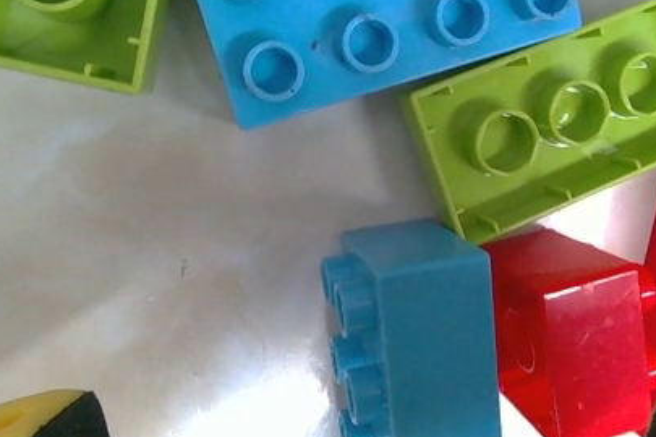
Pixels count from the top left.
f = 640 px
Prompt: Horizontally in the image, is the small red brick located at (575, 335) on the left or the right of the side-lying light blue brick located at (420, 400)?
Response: right

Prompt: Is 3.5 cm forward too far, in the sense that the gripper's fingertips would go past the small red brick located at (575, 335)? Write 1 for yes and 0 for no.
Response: 1

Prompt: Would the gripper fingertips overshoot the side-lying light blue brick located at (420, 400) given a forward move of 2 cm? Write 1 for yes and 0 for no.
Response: 1

